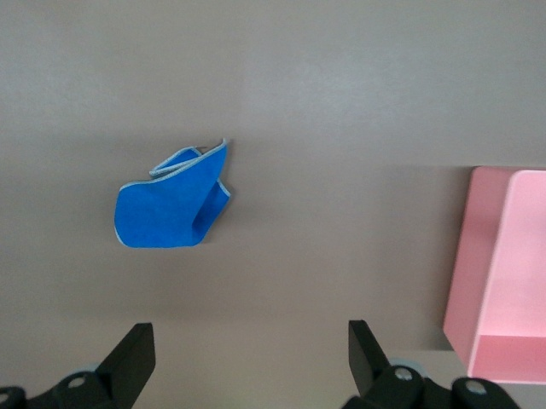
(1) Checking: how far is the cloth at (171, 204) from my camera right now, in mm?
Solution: 497 mm.
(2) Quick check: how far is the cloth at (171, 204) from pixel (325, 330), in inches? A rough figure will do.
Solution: 14 in.
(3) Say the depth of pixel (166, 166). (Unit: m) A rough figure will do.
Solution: 0.51 m.
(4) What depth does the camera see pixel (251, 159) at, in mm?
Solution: 512 mm.
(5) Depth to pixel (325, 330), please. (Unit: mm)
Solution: 589 mm.
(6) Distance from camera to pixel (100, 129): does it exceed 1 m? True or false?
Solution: False.
